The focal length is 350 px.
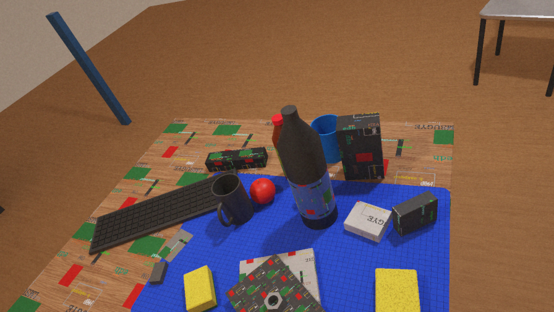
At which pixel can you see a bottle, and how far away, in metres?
(306, 170), 0.674 metres

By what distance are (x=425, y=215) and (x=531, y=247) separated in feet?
3.277

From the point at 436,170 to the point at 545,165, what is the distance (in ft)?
3.895

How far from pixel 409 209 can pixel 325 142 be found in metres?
0.286

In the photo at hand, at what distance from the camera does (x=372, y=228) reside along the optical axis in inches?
28.95

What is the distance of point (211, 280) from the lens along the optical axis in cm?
75.8

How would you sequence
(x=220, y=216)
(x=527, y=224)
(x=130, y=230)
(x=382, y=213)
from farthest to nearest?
1. (x=527, y=224)
2. (x=130, y=230)
3. (x=220, y=216)
4. (x=382, y=213)

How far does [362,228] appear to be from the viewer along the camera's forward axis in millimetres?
742

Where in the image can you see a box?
(415, 213)

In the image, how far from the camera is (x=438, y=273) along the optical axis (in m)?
0.657

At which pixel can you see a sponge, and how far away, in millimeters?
(200, 290), 726 millimeters

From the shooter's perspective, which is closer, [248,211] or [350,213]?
[350,213]

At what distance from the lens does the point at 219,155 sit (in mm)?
1046

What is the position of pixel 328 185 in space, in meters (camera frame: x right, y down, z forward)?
(0.108, 0.062, 0.732)

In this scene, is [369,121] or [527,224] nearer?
[369,121]

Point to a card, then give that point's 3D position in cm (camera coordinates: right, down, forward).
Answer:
[175,245], at (-25.8, 22.7, 88.1)

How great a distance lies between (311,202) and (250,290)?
0.217m

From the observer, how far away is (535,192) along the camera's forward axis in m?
1.545

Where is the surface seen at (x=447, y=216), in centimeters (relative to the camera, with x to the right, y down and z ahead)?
(36.3, 12.8, 73.9)

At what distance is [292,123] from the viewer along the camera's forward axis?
63.4 cm

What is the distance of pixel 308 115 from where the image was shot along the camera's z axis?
7.989 feet
